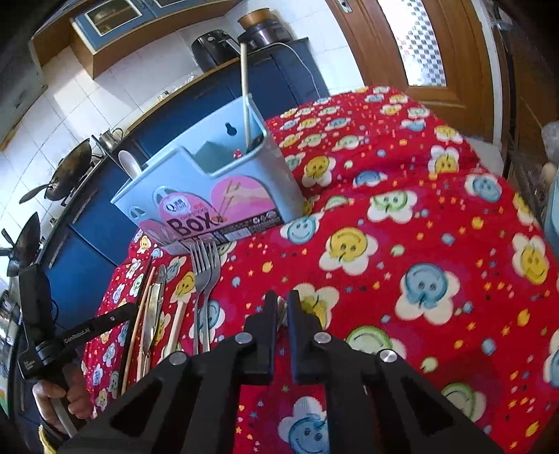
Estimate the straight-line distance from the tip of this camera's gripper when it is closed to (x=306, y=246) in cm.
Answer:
5.0

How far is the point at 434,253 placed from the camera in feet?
0.357

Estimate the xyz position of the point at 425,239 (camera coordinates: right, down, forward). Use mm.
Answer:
(94, -2, 117)

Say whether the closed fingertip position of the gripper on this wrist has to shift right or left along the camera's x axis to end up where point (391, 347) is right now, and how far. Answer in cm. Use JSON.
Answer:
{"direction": "right", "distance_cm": 5.6}

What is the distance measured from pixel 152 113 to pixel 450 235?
877 millimetres

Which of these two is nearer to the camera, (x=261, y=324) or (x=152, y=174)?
(x=261, y=324)

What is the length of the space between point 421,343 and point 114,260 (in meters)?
0.879

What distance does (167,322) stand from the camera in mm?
182

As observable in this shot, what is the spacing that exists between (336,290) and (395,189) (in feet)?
0.357

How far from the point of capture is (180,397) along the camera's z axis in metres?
0.050

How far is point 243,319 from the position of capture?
148 millimetres

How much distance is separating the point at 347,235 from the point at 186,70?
153.8 cm

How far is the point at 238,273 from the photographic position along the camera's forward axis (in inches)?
7.00

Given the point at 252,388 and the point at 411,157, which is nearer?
the point at 252,388

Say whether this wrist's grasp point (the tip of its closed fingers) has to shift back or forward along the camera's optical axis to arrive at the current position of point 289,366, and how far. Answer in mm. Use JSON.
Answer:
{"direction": "back", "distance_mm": 18}

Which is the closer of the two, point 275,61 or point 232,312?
point 232,312

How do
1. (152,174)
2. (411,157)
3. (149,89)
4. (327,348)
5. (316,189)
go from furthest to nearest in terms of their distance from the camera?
(149,89), (316,189), (411,157), (152,174), (327,348)

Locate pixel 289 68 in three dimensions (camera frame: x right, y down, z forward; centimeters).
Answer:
(5.3, -102.5, 95.0)

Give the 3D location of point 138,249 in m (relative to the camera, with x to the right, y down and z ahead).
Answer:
(-0.271, 0.014, 0.345)

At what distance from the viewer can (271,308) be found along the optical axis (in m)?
0.102

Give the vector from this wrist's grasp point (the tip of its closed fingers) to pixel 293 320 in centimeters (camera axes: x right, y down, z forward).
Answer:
(0.5, -0.1, -3.7)

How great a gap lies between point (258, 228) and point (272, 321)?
12.2 cm

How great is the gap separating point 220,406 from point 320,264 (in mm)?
113

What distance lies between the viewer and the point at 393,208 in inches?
5.57

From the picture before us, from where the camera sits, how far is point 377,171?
0.195 metres

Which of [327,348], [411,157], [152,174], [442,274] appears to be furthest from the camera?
[411,157]

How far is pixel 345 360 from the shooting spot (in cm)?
6.5
